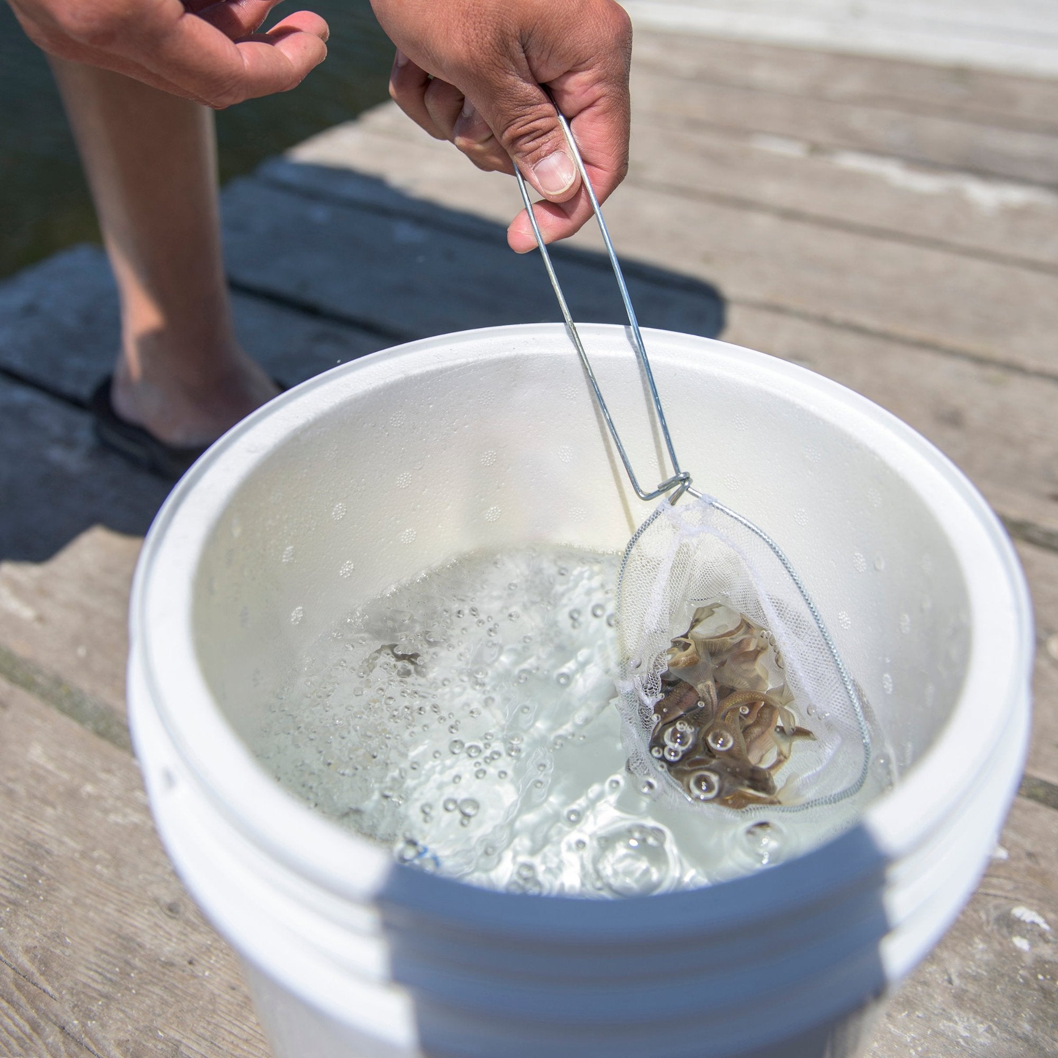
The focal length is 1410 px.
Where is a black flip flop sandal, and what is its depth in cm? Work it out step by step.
Position in the image: (138, 438)
Edge pixels: (88, 406), (189, 465)
Apparent size = √((189 − 88)² + (465 − 406)²) = 117 px
Real size ≈ 6.9 cm
Depth = focal length × real size ÷ apparent size = 1410 × 6.9 ÷ 117 = 83.2 cm
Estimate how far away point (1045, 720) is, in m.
0.695
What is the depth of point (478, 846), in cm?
58.4
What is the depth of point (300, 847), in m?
0.444
